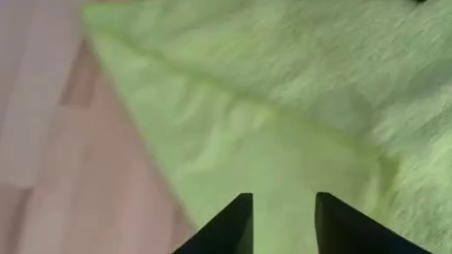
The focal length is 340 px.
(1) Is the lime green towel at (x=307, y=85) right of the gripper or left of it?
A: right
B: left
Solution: A
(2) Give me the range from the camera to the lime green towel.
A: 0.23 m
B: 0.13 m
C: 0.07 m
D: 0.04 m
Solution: A
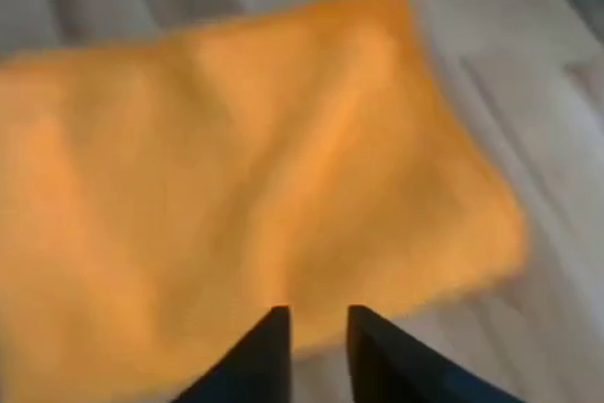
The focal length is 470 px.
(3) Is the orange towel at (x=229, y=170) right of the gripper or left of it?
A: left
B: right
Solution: A
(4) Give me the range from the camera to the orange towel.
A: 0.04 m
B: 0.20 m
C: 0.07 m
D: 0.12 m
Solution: B
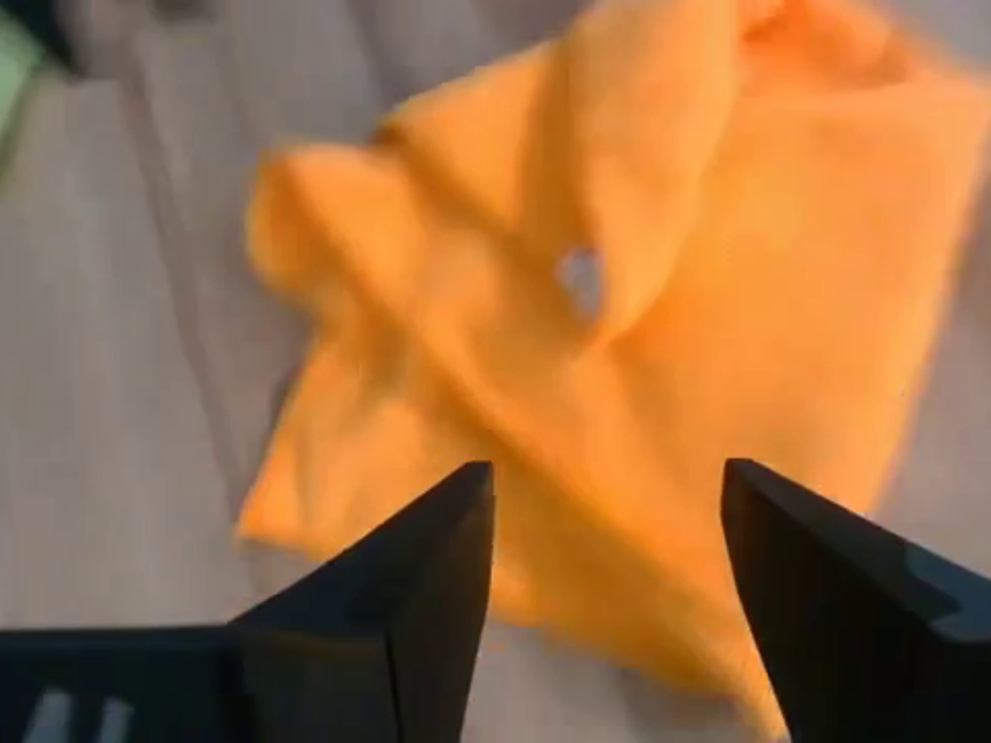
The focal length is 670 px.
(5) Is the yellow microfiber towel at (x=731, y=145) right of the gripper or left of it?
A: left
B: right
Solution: B
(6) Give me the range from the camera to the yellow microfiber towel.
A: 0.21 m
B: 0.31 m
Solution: A
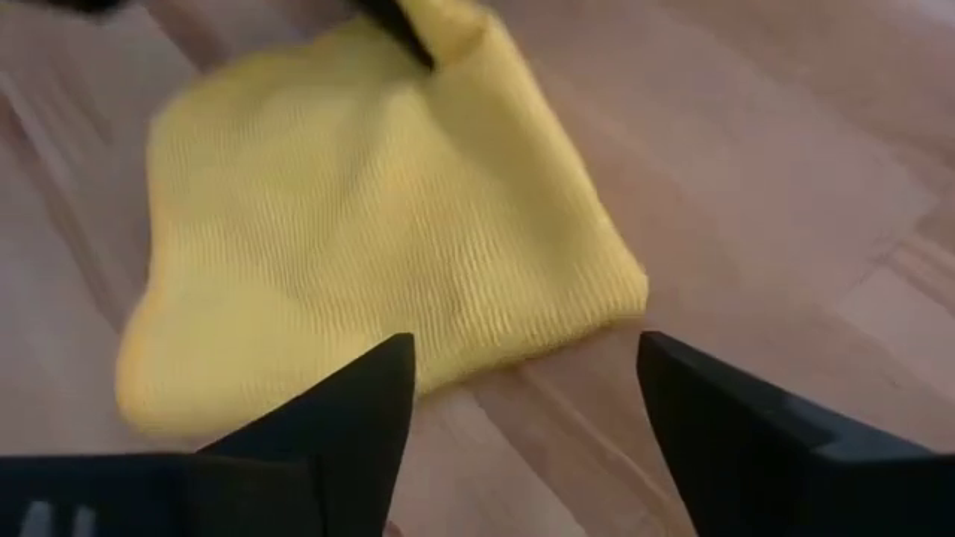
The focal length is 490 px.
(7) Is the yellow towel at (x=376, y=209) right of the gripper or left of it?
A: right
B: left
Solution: B
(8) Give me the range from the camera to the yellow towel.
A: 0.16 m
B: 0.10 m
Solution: A
